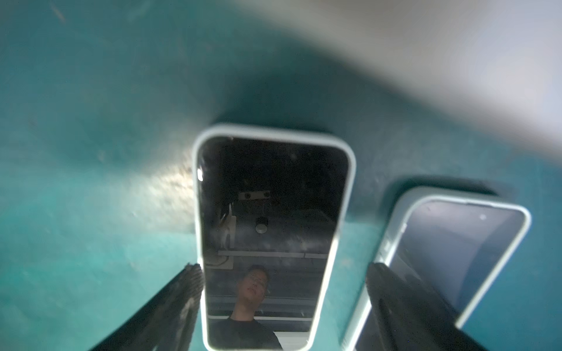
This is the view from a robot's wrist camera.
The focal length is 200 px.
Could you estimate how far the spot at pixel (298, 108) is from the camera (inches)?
3.6
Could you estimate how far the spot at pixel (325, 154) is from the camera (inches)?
3.7
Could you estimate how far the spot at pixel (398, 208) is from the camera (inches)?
4.4
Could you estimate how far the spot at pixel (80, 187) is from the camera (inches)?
3.8
